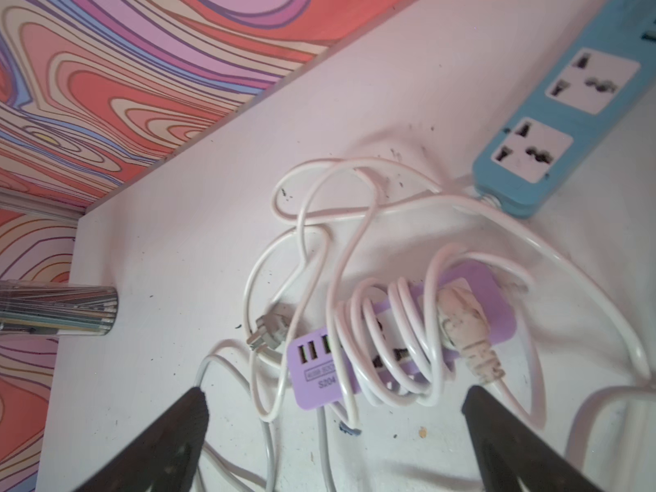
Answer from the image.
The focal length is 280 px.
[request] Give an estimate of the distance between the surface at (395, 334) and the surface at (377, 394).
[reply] Somewhere around 3.8 cm.
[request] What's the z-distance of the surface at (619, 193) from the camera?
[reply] Looks like 17.9 cm.
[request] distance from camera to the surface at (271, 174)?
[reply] Roughly 36.5 cm.
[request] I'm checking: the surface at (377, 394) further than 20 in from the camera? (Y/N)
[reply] N
